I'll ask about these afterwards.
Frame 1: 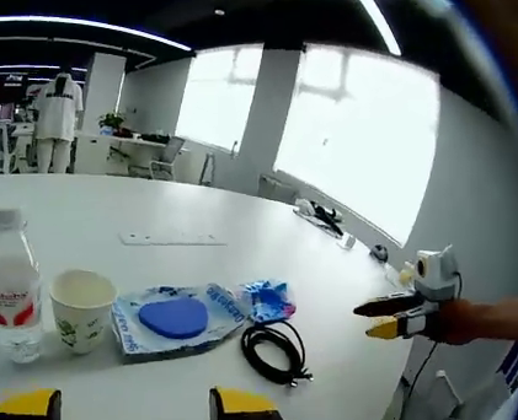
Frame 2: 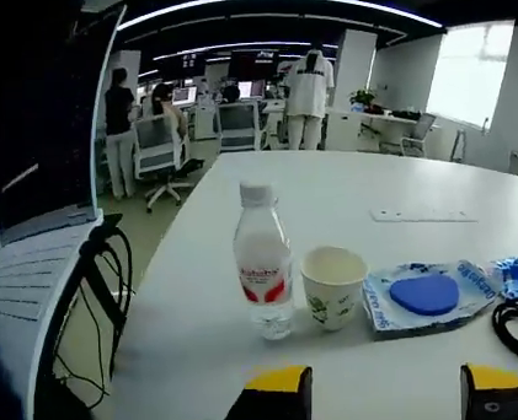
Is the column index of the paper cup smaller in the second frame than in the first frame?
no
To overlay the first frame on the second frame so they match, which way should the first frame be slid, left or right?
right
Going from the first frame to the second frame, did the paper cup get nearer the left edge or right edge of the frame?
right edge
